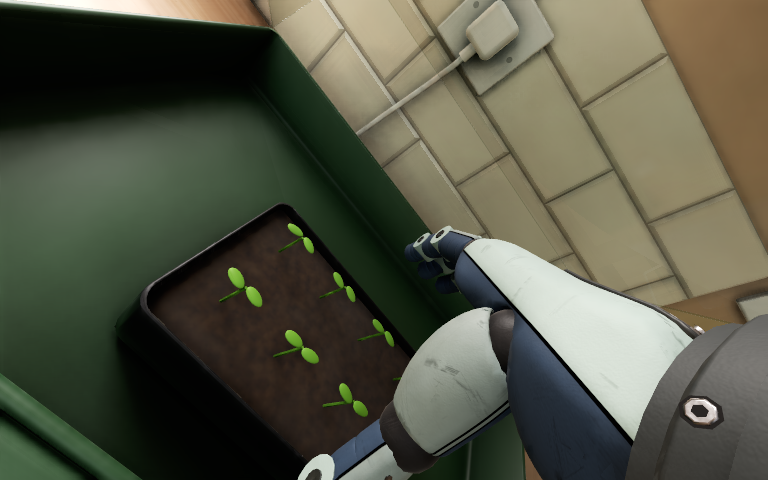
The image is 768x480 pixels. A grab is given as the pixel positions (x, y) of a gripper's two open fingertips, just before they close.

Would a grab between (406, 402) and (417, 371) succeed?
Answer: No

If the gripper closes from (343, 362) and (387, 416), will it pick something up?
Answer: No

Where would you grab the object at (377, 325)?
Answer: [[344, 315], [385, 364]]

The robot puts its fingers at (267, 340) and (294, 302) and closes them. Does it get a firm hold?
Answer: No

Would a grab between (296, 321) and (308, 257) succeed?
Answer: No

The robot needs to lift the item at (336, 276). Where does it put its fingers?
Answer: [[323, 329], [328, 266]]

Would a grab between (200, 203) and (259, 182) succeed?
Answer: No

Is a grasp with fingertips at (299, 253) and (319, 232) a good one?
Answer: No

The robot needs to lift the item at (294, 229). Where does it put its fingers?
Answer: [[263, 251], [302, 247]]

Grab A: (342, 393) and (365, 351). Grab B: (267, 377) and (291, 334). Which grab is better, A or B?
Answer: B

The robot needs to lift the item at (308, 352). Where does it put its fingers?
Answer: [[254, 334], [308, 374]]

